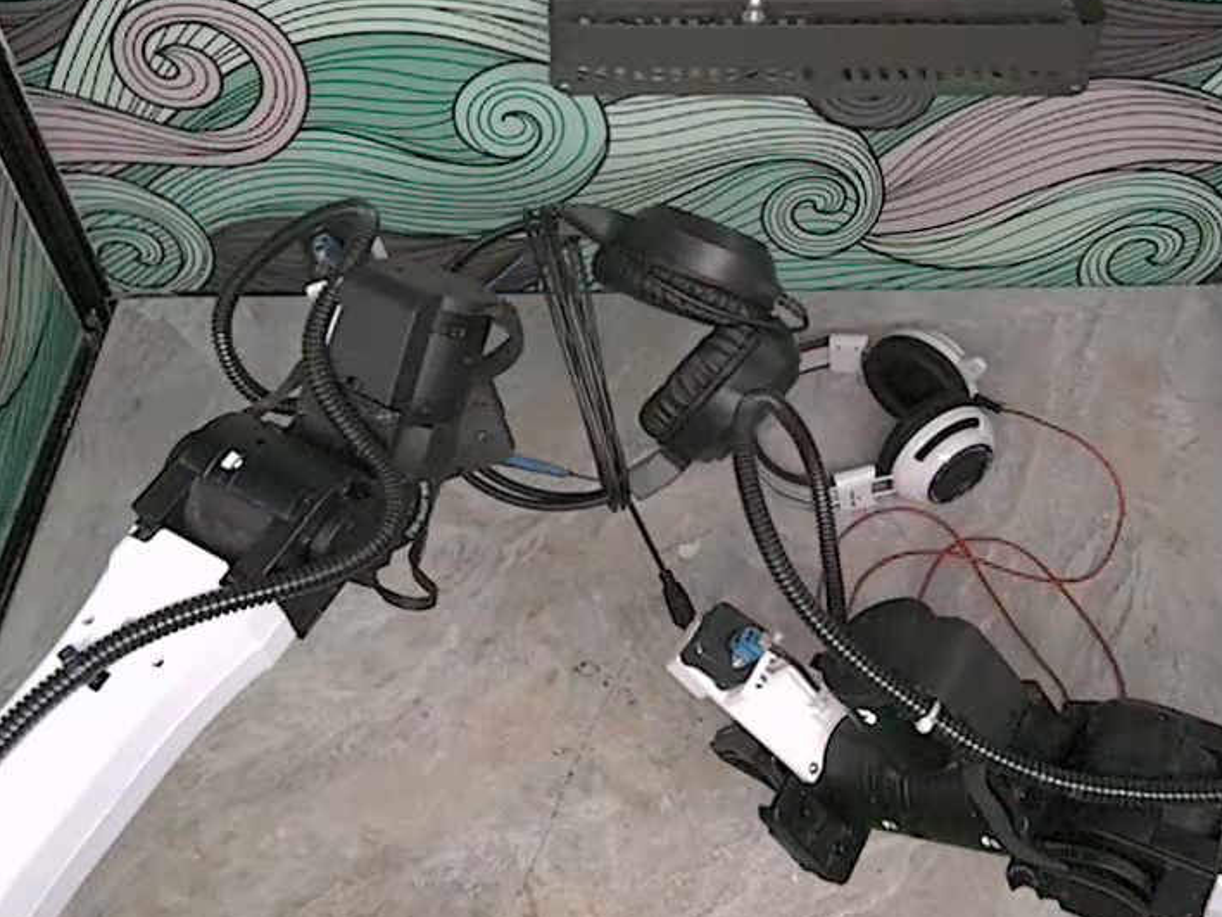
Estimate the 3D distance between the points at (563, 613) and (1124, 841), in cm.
58.8
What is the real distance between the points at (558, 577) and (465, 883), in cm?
26.0
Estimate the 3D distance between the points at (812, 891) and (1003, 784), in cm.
39.7
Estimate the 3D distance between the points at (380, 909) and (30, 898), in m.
0.476
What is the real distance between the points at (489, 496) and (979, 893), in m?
0.457
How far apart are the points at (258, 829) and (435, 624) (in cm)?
20.4
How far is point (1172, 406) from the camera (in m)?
1.172
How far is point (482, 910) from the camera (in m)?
0.863
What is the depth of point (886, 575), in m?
1.042
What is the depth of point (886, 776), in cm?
58.9
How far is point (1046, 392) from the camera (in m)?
1.183
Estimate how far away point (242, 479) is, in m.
0.490
